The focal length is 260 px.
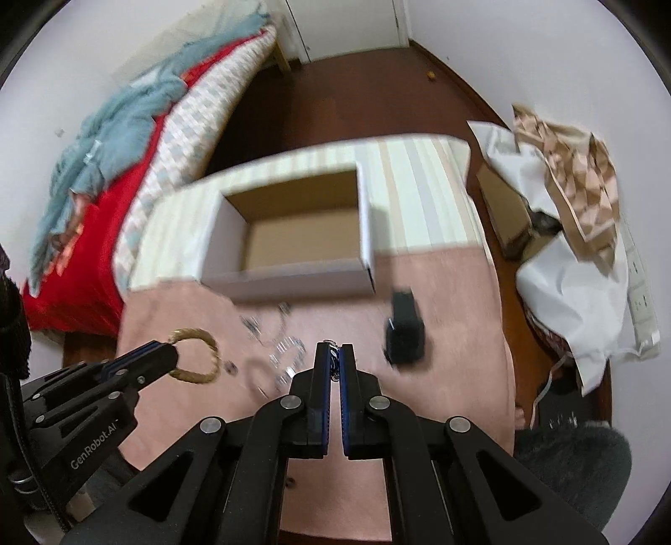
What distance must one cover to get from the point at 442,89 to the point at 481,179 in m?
0.87

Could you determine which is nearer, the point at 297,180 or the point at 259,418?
the point at 259,418

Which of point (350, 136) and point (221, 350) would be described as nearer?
point (221, 350)

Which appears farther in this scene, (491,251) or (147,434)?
(491,251)

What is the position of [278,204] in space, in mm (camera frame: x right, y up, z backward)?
(-70, 84, -308)

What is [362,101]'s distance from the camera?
3.798 feet

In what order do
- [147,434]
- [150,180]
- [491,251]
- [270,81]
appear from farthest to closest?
[270,81] → [491,251] → [150,180] → [147,434]

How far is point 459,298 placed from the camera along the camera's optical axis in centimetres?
24.2

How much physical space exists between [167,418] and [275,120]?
1.46 metres

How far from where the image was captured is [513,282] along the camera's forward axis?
2.045 ft

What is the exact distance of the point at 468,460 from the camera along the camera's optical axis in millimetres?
44

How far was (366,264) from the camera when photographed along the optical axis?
8.24 inches

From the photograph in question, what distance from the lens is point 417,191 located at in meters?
0.31

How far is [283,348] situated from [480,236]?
0.850 feet

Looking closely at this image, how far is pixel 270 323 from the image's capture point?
27.7cm

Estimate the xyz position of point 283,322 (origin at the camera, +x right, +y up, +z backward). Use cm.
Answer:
(-5.7, -5.4, -27.5)

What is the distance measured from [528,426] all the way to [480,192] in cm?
75.6

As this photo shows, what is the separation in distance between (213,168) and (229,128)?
1.278ft

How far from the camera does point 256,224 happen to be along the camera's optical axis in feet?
1.10

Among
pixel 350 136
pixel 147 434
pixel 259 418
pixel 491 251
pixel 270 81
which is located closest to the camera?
pixel 259 418

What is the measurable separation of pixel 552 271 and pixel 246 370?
0.68 metres

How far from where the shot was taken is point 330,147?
37.6 centimetres

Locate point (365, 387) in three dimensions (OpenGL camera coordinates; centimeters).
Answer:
(1.1, -4.1, -8.6)
